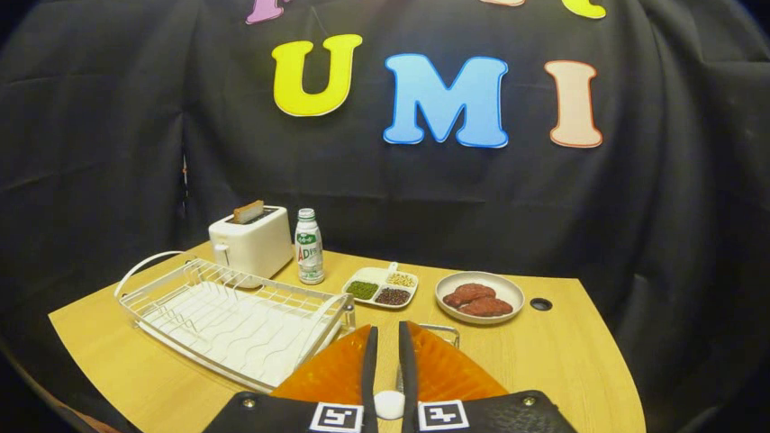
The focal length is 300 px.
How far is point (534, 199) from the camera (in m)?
0.763
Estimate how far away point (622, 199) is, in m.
0.690
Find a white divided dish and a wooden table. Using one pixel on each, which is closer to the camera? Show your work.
White divided dish: pixel (381, 288), depth ≈ 63.6 cm
Wooden table: pixel (574, 378), depth ≈ 33.3 cm
Compare the depths: 33.3 < 63.6
Closer to the camera: wooden table
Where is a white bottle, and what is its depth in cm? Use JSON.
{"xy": [310, 247], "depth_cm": 62.7}
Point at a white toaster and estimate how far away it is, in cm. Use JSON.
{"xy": [252, 241], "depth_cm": 58.2}
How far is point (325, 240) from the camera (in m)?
0.911
